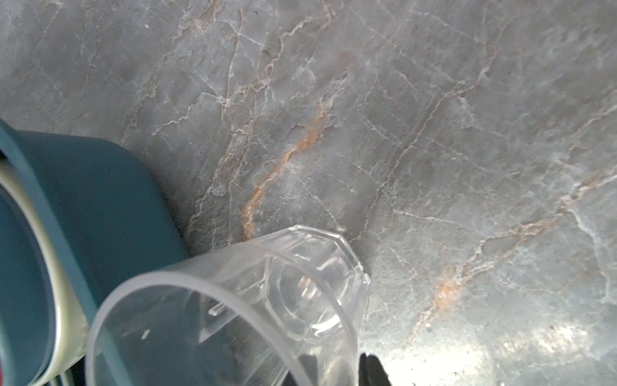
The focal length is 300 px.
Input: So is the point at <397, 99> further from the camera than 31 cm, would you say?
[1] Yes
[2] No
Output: [2]
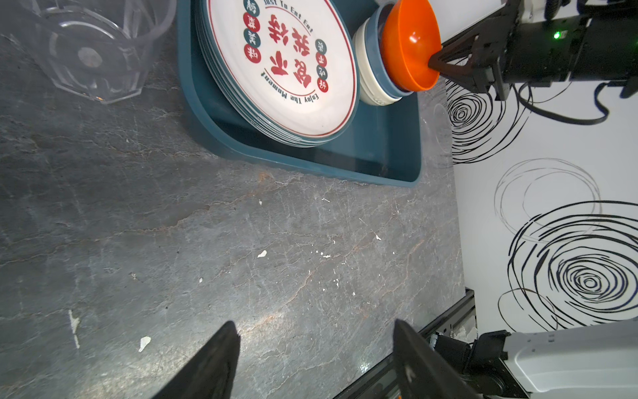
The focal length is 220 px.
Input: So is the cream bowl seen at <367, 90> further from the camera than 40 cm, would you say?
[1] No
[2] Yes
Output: [1]
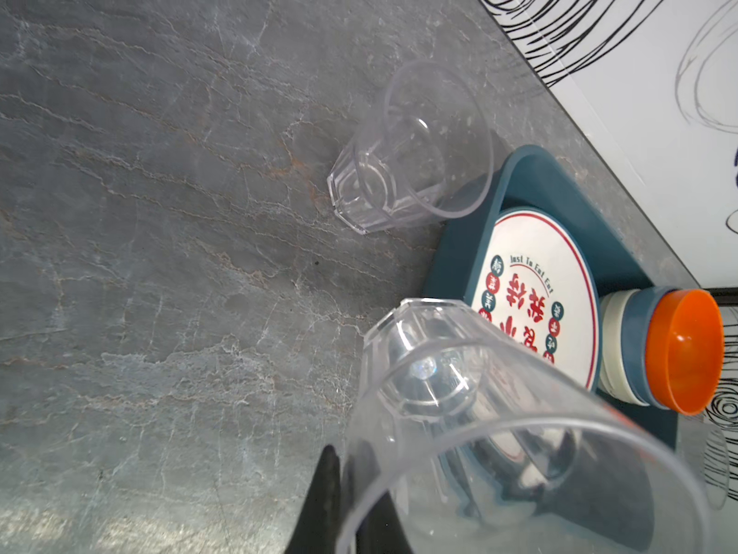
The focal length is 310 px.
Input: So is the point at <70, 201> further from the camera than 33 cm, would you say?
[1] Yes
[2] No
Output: [2]
